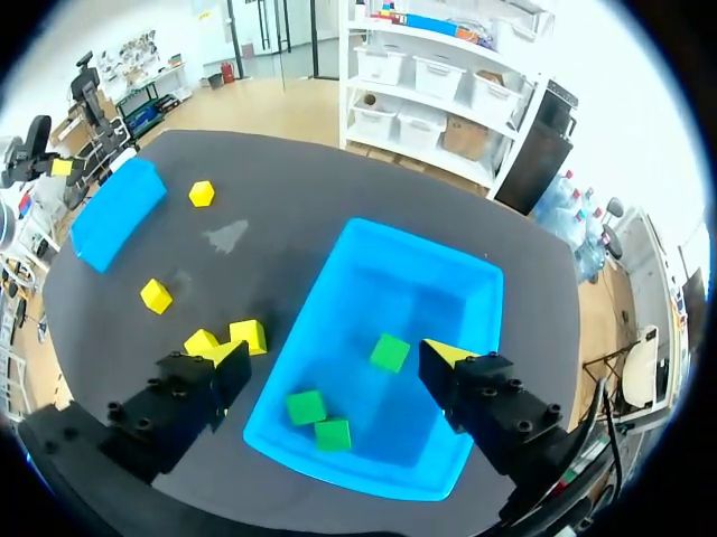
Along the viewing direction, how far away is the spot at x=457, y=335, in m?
I'd estimate 0.233 m.
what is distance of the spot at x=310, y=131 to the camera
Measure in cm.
That's 176.5 cm.
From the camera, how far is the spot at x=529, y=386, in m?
0.199 m, roughly.
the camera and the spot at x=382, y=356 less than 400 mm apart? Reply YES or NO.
YES.
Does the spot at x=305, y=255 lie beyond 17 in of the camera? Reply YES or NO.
NO.
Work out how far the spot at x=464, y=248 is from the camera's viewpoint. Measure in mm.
Approximately 302 mm.
